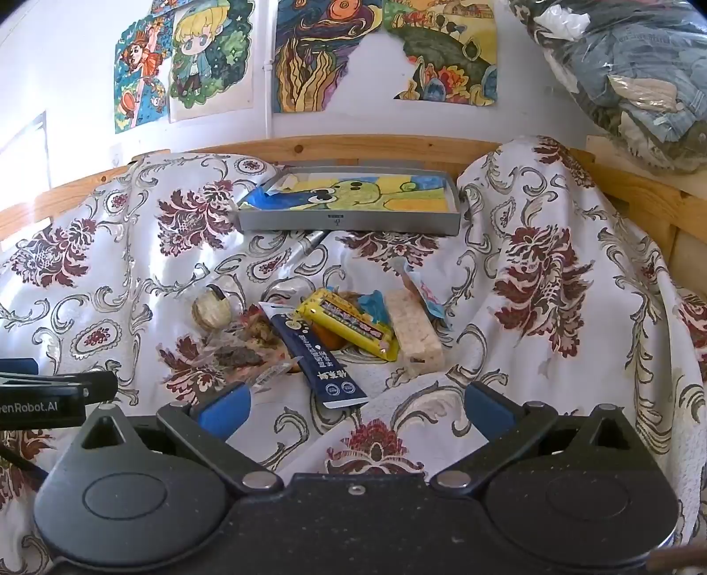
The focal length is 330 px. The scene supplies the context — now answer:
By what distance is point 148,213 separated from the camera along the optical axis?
0.461 m

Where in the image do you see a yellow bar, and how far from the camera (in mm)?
[348, 327], 333 mm

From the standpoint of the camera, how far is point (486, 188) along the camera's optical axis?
50.9 cm

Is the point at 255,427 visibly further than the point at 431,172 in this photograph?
No

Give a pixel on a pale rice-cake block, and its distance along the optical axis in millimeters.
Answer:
(413, 332), 312 millimeters

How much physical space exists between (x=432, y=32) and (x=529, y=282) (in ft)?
2.095

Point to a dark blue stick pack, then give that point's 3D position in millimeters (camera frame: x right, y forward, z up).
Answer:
(316, 354), at (-39, 304, -46)

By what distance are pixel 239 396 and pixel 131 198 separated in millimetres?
570

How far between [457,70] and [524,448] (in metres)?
0.803

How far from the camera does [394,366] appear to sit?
0.316m

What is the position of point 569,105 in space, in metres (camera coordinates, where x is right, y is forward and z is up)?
(0.523, 0.580, 0.491)

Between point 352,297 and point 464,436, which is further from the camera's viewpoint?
point 352,297

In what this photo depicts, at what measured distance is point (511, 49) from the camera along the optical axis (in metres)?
0.542

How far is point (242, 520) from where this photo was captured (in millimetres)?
44

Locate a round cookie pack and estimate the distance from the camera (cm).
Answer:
(210, 312), 36.8 cm

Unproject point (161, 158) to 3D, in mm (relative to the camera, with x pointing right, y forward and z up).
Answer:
(-419, 562, 310)

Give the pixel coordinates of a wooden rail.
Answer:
(353, 147)

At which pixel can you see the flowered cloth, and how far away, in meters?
(132, 274), 0.401 meters

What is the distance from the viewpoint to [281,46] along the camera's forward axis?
603 mm

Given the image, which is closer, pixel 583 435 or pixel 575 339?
pixel 583 435

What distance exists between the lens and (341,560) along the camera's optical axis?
0.037 m

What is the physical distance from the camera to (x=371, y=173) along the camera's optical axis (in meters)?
0.683

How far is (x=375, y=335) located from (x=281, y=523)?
297 millimetres
